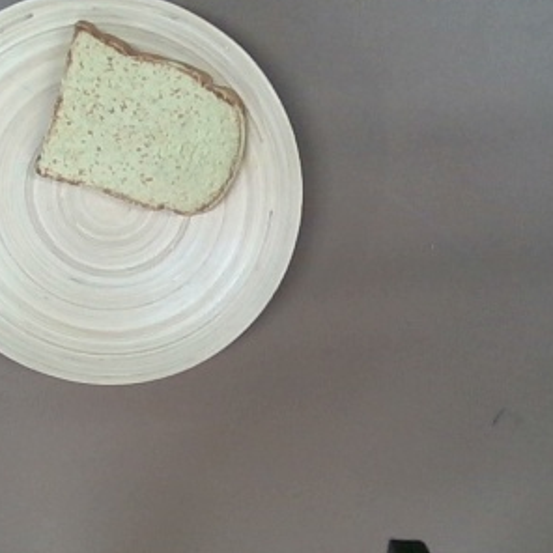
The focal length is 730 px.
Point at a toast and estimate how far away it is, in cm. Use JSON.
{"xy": [142, 131], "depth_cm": 53.8}
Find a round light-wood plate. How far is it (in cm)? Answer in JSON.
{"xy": [83, 292], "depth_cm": 59.7}
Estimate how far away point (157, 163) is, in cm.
54.9
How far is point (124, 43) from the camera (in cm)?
51.8
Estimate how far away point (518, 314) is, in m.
0.640
